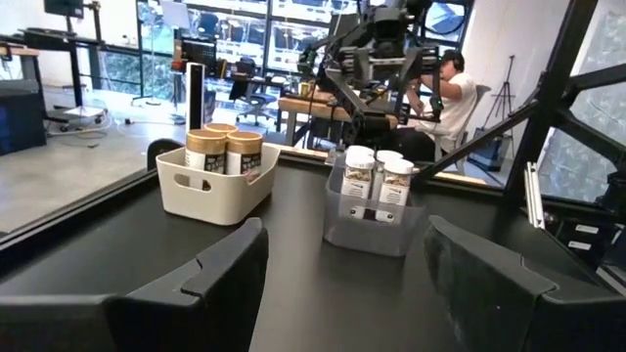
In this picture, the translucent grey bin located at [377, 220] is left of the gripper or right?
right
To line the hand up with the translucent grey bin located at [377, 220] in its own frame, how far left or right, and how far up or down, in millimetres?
right: 72 mm / down: 145 mm
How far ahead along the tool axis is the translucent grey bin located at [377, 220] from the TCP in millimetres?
290 mm
